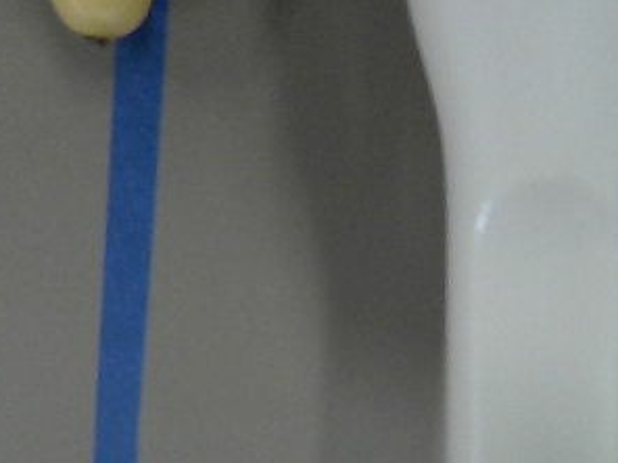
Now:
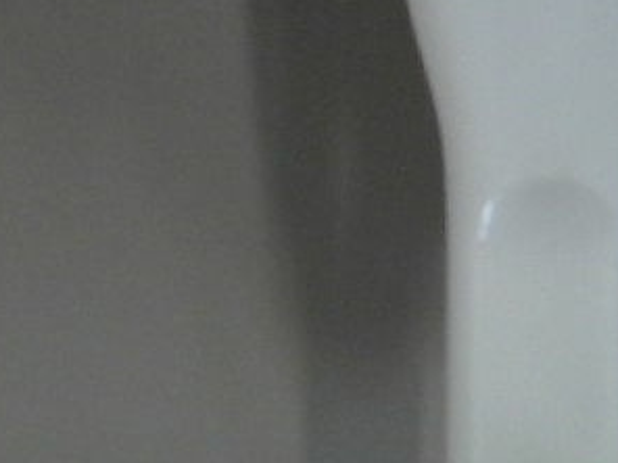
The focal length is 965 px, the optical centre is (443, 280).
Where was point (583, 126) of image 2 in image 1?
moved
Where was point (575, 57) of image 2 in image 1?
moved
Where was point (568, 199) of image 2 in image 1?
moved
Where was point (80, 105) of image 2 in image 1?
out of view
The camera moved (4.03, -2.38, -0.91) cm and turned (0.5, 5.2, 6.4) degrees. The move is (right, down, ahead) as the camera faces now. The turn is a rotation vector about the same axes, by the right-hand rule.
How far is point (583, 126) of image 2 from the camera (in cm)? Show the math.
Same point in image 1: it moved, so can't triangulate
Depth ≈ 10.9 cm
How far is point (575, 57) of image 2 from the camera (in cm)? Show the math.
Same point in image 1: it moved, so can't triangulate
Depth ≈ 10.7 cm
